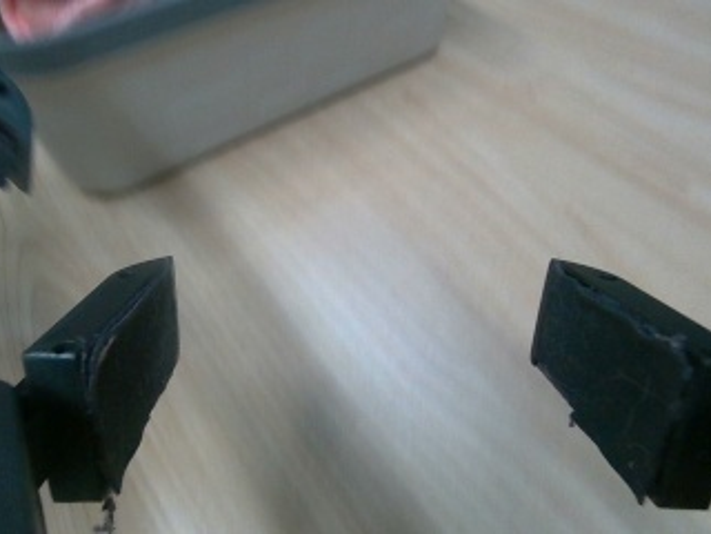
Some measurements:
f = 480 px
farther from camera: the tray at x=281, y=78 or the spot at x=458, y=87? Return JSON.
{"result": "spot at x=458, y=87"}

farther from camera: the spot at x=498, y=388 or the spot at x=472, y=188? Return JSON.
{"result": "spot at x=472, y=188"}

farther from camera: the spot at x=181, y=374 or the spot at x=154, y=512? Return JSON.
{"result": "spot at x=181, y=374"}

